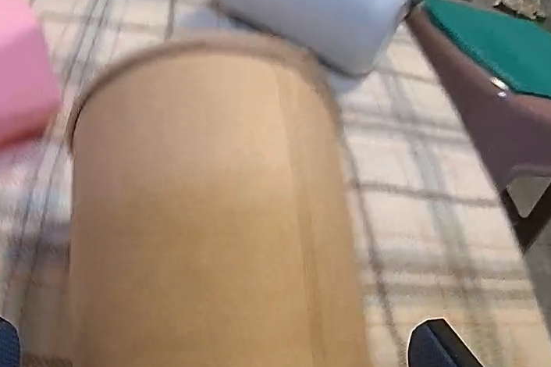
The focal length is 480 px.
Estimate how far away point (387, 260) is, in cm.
19.4
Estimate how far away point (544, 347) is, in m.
0.175
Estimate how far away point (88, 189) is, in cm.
11.6
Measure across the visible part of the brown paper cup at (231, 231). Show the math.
True span ≈ 7.0 cm
Endpoints: (70, 251), (352, 216)
Apparent span = √((352 − 70)² + (251 − 216)²) = 284 px
